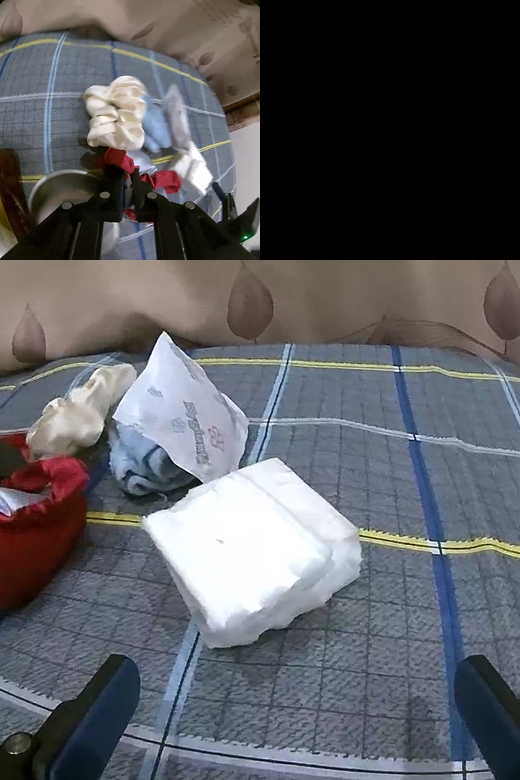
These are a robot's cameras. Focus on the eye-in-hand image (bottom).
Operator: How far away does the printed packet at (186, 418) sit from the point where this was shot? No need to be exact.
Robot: 19 cm
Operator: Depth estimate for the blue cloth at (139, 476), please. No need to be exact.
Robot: 21 cm
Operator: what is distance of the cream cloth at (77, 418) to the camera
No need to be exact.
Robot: 22 cm
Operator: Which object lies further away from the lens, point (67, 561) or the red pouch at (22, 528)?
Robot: point (67, 561)
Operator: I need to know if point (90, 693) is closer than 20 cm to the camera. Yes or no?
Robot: yes
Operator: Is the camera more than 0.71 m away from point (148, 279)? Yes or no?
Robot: no
